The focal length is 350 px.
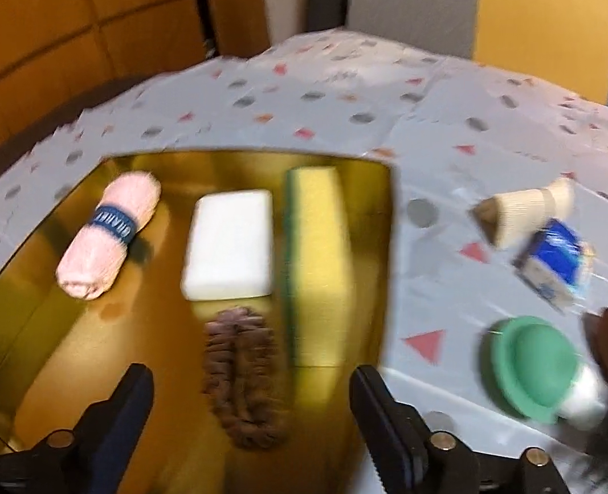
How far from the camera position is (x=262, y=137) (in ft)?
1.284

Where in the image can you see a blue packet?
(555, 266)

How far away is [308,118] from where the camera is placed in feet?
1.385

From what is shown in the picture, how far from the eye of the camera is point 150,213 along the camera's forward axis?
282mm

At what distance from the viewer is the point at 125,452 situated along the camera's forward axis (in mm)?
72

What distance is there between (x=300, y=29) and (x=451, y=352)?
1440mm

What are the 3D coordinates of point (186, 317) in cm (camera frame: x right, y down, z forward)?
(-7.9, 4.7, 22.4)

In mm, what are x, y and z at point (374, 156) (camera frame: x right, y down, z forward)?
(74, -94, 352)

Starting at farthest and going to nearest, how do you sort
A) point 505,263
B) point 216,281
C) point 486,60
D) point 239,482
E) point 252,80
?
point 486,60 → point 252,80 → point 505,263 → point 216,281 → point 239,482

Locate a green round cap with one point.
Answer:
[533, 368]

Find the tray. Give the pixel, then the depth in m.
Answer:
[54, 334], 0.215 m

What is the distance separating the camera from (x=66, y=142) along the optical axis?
1.559 ft

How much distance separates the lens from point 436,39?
2.512 ft

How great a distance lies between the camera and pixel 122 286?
0.245m

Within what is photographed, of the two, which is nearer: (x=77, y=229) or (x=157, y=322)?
(x=157, y=322)

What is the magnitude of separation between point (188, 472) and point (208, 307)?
0.362 ft

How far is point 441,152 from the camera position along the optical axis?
1.195 ft

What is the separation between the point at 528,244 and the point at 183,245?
297 mm

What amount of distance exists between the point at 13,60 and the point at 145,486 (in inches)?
37.09

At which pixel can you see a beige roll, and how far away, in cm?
[527, 212], 24.3 cm

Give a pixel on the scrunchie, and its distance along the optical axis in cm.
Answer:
(245, 380), 17.2 cm

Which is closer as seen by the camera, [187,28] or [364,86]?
[364,86]
